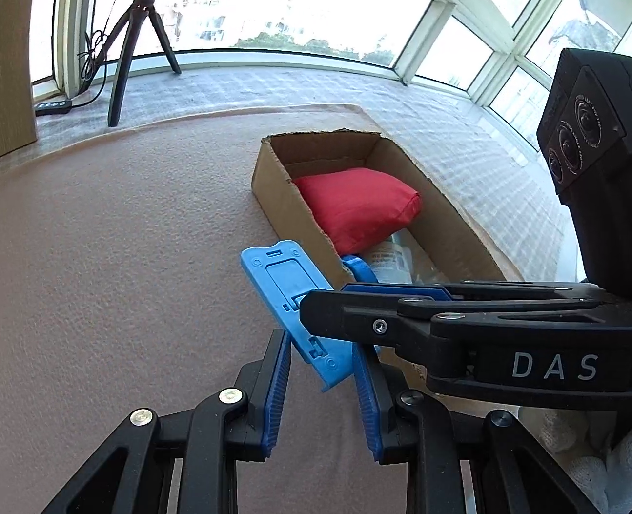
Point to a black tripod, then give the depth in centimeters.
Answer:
(127, 53), 25.0 centimeters

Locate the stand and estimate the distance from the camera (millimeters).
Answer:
[291, 298], 133 millimeters

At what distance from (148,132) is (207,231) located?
0.171 m

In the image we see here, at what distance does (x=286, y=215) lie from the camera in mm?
244

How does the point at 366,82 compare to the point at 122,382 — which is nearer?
the point at 122,382

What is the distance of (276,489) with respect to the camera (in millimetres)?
150

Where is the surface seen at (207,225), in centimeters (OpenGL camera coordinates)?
(-9.6, 2.8, -25.2)

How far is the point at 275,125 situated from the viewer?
1.257ft

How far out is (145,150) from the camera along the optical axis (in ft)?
0.910

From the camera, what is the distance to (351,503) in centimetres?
15.6

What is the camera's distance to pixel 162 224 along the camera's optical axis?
0.236m

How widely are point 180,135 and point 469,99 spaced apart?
142.5 centimetres

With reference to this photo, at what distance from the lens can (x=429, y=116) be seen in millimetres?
681

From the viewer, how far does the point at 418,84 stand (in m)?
0.878

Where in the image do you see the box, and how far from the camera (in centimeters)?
[281,195], 24.1 centimeters

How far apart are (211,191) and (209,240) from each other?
0.198 feet

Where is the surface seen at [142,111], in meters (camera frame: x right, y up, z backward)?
(-0.234, 0.196, -0.319)

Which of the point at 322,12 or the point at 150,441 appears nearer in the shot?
the point at 150,441

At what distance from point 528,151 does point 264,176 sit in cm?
146.2

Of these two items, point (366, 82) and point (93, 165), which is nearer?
point (93, 165)
